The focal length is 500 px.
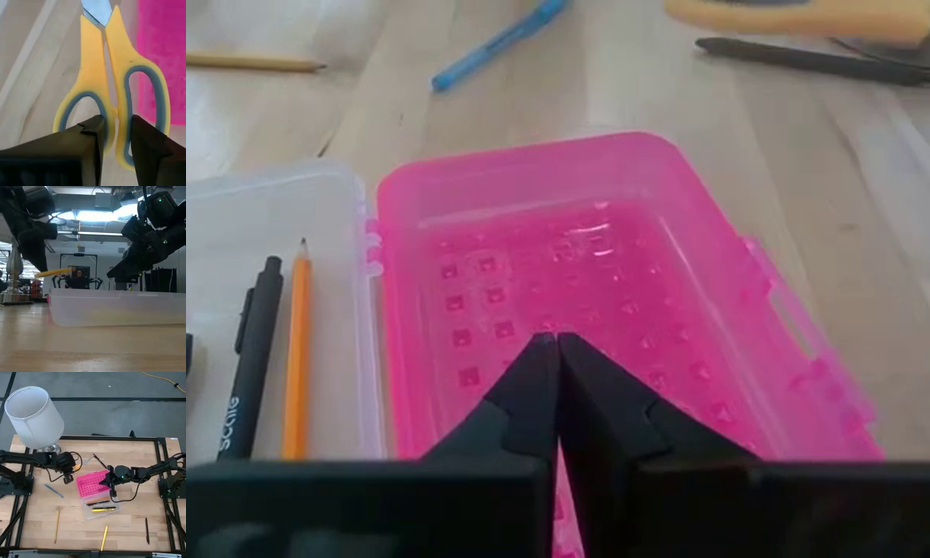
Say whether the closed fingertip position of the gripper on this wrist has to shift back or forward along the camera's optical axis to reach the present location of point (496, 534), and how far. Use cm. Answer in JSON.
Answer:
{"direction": "back", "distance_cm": 7.6}

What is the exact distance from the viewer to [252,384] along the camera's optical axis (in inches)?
6.60

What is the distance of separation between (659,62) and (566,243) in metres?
0.175

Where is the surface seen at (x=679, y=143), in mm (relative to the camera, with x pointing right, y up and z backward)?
(66, 75, -283)

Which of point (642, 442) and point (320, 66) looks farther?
point (320, 66)

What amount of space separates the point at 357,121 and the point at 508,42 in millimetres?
122

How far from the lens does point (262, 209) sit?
0.201 m

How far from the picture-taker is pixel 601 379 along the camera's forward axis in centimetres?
8.2

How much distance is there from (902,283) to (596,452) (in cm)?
21.5

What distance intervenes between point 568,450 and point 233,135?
0.274 metres

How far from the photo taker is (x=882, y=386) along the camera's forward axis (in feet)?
0.656

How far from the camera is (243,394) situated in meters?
0.164

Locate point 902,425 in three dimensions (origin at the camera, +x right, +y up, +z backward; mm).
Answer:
(123, -53, -191)

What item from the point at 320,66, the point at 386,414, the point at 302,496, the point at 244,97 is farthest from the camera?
the point at 320,66

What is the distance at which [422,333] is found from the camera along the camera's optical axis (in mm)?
193

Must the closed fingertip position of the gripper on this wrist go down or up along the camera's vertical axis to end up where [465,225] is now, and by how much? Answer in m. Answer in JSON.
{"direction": "up", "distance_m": 0.043}

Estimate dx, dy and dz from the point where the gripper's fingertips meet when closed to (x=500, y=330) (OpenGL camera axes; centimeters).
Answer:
(-2.3, -0.2, -8.8)

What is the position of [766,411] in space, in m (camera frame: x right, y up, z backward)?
(0.073, -0.047, -0.185)

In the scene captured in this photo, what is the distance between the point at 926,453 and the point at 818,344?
5.5 centimetres

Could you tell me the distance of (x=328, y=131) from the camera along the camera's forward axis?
27.1cm

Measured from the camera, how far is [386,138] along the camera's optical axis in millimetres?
269

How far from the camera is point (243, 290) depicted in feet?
0.652

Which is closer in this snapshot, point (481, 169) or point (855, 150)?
point (481, 169)

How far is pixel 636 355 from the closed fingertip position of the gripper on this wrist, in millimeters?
92

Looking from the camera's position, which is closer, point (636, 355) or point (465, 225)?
point (636, 355)

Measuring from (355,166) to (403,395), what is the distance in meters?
0.139

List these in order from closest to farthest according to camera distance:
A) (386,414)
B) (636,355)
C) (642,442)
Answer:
(642,442)
(386,414)
(636,355)
